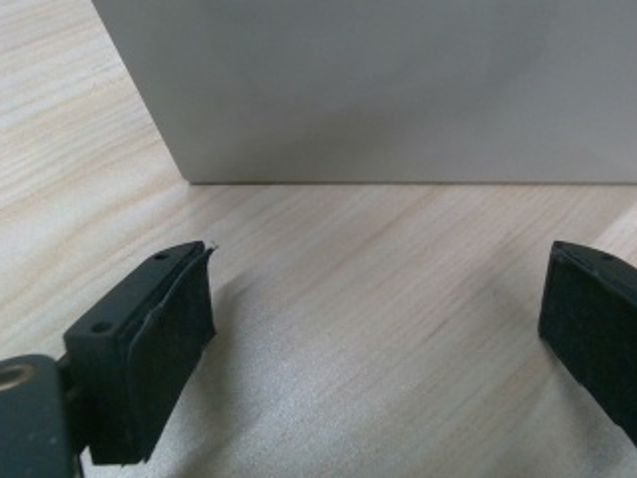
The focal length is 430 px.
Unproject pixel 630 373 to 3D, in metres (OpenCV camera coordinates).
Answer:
(0.051, 0.022, 0.069)

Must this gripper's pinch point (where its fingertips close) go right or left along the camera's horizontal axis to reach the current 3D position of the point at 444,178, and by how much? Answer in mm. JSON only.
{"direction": "right", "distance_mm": 24}

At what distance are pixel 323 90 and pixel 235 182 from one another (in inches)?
1.68

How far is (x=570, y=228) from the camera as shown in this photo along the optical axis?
122 millimetres

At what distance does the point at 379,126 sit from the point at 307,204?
0.103 feet

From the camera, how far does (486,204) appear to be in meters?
0.127

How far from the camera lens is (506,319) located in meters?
0.110

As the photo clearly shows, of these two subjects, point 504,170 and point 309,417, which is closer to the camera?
point 309,417

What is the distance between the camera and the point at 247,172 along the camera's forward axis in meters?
0.127

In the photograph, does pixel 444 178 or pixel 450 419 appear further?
pixel 444 178

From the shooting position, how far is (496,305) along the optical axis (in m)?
0.112

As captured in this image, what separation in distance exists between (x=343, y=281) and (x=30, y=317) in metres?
0.082

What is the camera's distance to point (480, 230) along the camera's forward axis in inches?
4.83

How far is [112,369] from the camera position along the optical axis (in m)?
0.061

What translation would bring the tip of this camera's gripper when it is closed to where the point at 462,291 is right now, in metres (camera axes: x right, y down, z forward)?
(0.025, 0.007, 0.001)

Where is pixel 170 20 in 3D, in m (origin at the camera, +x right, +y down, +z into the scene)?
(-0.031, -0.045, 0.090)

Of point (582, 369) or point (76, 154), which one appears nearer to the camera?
point (582, 369)

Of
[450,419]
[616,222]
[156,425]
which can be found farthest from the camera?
[616,222]

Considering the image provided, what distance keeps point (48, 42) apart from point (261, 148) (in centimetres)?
11.0

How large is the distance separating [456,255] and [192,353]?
74mm

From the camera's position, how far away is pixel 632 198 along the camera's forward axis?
0.413 feet

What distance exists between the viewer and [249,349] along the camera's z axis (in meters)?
0.108

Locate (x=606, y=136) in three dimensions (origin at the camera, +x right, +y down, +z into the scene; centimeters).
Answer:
(7.7, -2.7, 11.2)

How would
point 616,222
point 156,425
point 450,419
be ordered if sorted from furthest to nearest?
point 616,222 → point 450,419 → point 156,425

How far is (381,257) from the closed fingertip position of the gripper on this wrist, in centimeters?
0.8

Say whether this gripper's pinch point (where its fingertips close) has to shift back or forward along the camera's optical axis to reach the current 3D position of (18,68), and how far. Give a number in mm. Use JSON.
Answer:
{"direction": "forward", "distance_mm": 46}

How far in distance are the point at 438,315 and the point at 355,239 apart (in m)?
0.031
